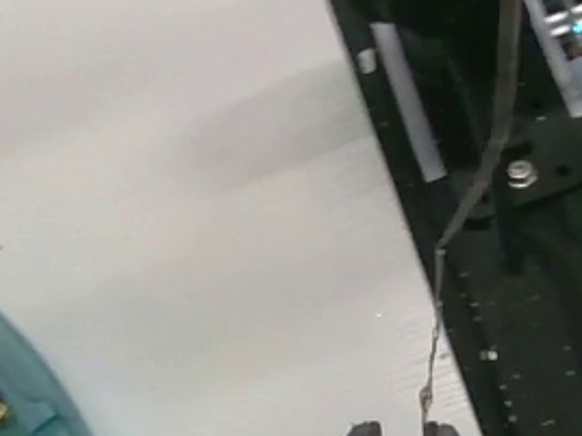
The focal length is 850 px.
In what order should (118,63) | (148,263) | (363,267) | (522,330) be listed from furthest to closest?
(118,63), (148,263), (363,267), (522,330)

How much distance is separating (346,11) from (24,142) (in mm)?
208

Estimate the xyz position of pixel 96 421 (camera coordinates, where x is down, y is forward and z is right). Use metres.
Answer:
(0.109, 0.457, -0.102)

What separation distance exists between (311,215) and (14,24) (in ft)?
0.817

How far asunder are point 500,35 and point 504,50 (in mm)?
12

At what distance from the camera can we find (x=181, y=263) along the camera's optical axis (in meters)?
0.479

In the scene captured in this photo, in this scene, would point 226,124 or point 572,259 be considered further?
point 226,124

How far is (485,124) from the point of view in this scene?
43.4 cm

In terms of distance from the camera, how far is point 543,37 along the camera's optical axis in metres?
0.446

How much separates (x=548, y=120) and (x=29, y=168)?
0.304 metres

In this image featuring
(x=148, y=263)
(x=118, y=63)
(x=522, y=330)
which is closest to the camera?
(x=522, y=330)

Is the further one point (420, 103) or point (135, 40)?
point (135, 40)

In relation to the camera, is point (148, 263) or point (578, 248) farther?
point (148, 263)

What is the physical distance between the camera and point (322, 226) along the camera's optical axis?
461 millimetres

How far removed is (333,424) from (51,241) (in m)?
0.203

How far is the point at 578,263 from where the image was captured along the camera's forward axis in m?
0.402

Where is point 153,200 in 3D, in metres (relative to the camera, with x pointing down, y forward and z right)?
(-0.008, 0.501, -0.076)

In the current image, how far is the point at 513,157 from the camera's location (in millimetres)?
425

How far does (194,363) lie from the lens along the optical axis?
1.484ft

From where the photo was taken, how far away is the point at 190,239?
483 millimetres

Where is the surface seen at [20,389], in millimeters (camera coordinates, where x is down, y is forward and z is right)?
(76, 382, -117)

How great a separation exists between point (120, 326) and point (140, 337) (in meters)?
0.014

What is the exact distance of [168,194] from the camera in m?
0.499
